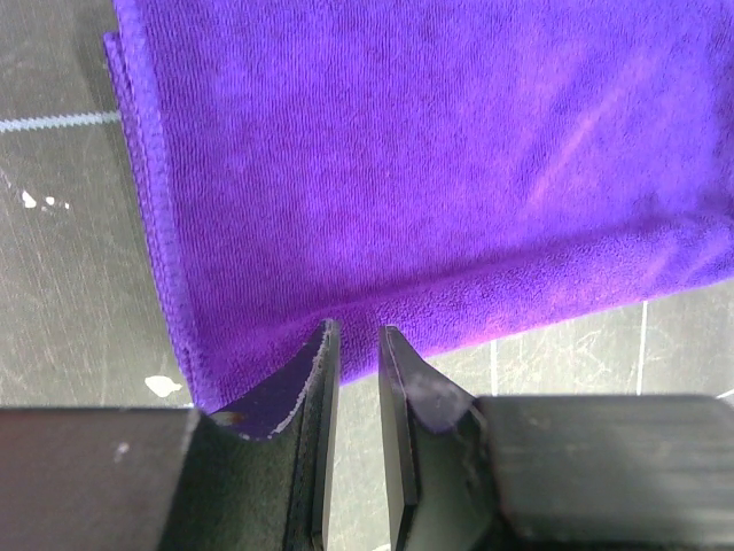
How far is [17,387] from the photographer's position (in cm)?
15.1

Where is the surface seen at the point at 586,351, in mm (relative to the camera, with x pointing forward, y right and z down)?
(254, 124, 42)

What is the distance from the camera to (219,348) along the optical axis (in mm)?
154

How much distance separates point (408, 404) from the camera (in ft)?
0.263

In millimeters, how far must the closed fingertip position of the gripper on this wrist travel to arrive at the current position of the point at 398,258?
41

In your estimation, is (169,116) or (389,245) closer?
(169,116)

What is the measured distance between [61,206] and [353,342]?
4.26 inches

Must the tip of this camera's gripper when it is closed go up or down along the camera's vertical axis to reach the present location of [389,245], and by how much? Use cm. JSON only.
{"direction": "up", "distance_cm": 3.1}

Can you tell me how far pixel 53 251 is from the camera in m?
0.147

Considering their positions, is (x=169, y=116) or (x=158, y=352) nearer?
(x=169, y=116)

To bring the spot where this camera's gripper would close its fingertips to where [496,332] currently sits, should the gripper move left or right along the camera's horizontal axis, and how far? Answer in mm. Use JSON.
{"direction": "right", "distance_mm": 58}

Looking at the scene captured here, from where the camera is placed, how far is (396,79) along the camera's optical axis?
0.519 ft

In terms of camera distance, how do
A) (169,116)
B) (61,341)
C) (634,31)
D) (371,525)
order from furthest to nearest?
1. (371,525)
2. (634,31)
3. (61,341)
4. (169,116)

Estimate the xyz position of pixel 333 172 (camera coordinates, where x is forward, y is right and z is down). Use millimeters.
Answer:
(158, -12, -37)

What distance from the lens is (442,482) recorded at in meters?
0.053

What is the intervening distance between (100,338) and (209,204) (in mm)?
64

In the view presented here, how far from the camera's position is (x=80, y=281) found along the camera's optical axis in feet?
0.497

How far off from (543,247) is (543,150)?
1.65 inches

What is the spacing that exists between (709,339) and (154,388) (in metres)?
0.334

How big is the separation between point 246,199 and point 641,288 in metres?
0.188

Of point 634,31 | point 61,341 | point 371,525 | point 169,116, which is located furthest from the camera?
point 371,525

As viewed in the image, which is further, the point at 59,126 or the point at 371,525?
the point at 371,525

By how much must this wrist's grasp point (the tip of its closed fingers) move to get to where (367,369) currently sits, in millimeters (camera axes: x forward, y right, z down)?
(24, 3, 17)

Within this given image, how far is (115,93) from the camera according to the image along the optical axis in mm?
143

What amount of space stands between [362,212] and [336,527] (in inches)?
5.99

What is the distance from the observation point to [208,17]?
12.8cm

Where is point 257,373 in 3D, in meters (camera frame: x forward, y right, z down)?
(0.158, -0.039, 0.034)
